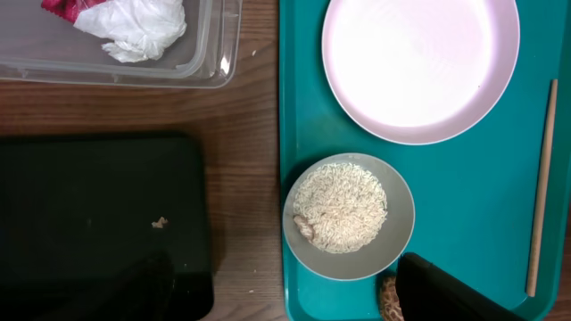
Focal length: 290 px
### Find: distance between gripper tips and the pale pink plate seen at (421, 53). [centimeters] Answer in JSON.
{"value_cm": 27.2}

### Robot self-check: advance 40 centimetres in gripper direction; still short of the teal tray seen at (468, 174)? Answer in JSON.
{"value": false}

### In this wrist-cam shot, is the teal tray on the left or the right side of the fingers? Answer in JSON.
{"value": "right"}

